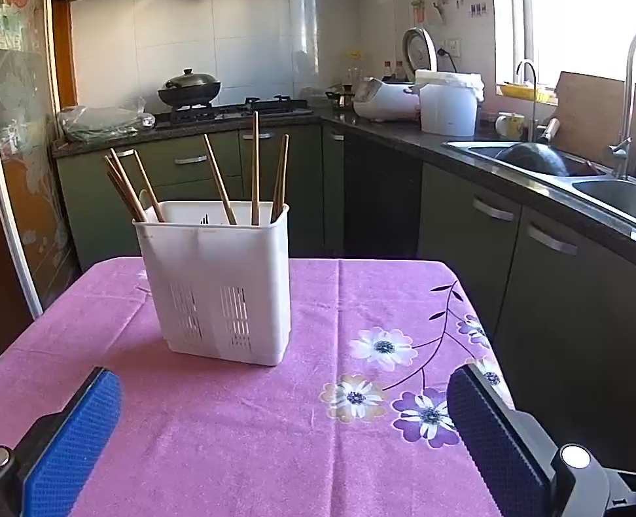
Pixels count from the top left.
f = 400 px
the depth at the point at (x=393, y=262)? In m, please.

0.61 m

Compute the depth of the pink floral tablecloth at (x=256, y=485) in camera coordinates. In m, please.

0.27 m

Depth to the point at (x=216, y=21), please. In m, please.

1.95 m

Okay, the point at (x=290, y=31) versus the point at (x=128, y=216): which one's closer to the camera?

the point at (x=128, y=216)

